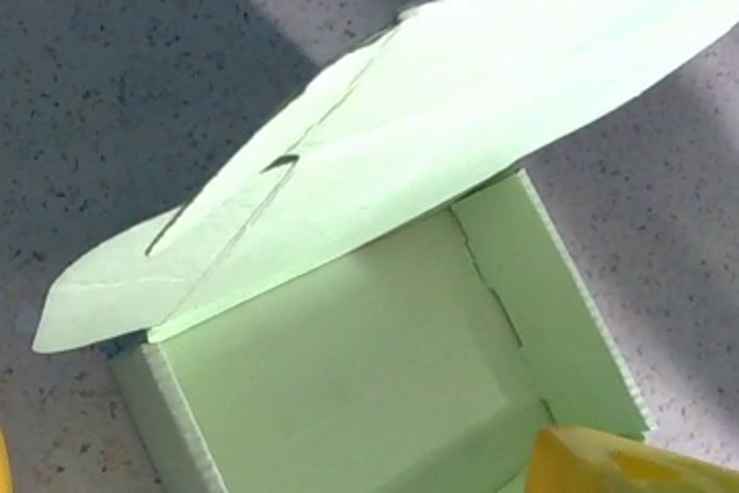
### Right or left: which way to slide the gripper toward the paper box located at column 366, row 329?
Right

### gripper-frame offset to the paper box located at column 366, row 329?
Right 35 mm, down 105 mm, forward 161 mm

